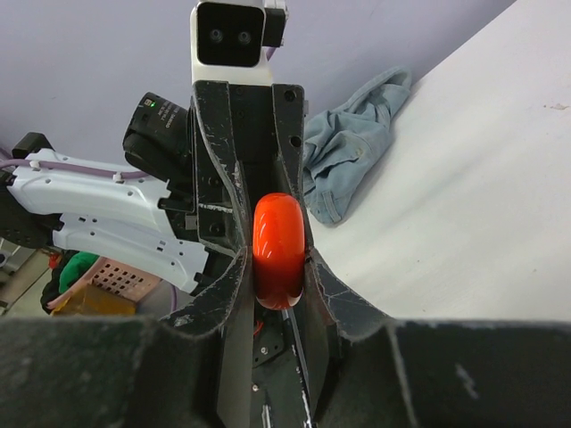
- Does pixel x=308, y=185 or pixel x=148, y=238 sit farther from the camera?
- Pixel x=308, y=185.
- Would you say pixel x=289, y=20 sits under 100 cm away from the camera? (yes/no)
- Yes.
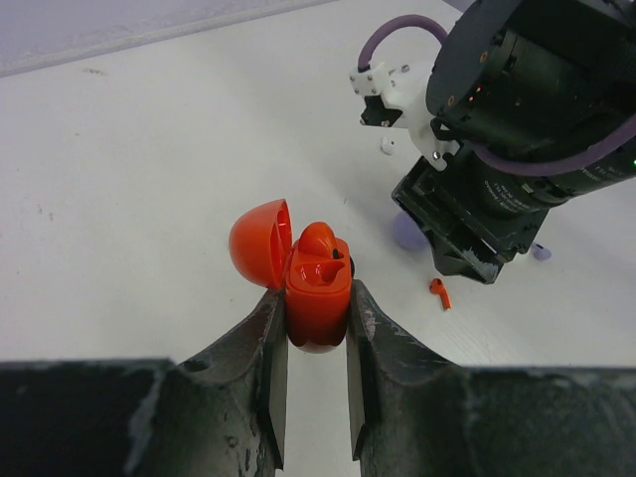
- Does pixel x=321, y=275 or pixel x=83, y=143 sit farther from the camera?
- Pixel x=83, y=143.
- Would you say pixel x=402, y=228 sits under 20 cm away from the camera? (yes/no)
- No.
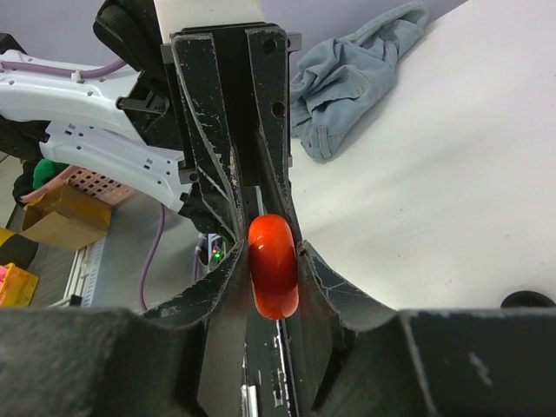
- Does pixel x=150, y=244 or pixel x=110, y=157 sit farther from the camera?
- Pixel x=150, y=244.
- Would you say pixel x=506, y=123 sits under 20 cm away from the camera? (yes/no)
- No.
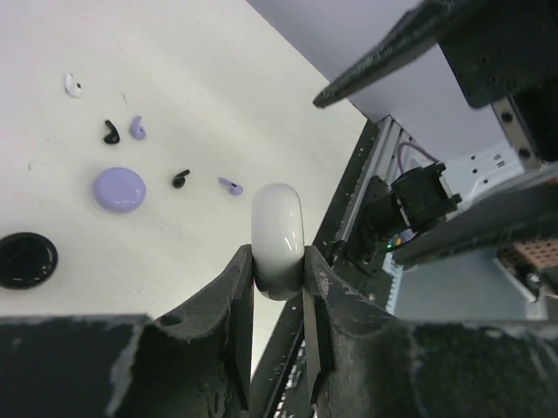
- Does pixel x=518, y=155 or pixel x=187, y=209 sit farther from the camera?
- Pixel x=187, y=209.
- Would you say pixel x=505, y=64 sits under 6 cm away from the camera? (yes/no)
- No.
